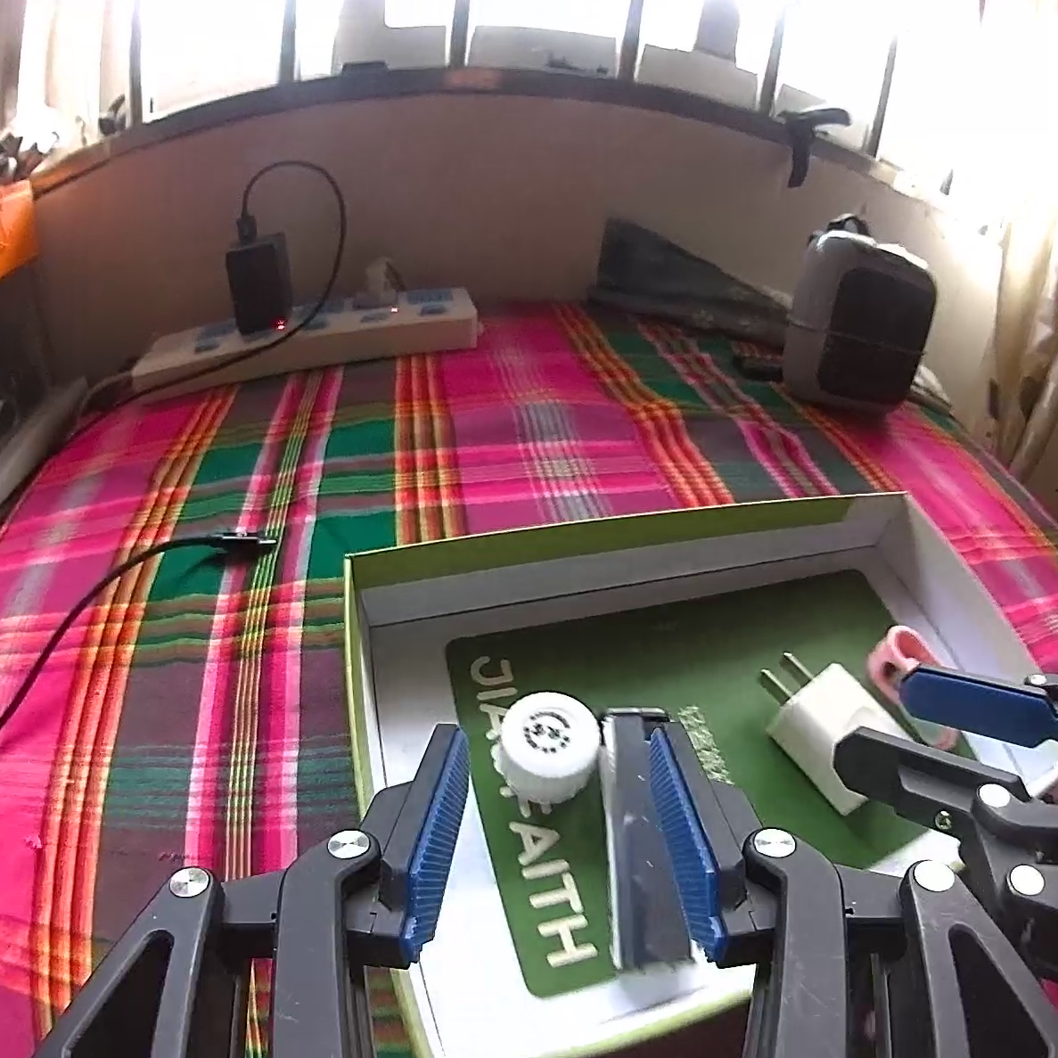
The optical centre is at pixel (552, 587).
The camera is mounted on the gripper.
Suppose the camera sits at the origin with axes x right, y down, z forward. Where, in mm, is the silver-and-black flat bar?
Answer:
(23, 72, 130)
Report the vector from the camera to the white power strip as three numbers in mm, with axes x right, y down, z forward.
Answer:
(-166, -176, 312)
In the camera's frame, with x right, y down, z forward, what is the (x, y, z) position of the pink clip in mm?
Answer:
(127, 22, 177)
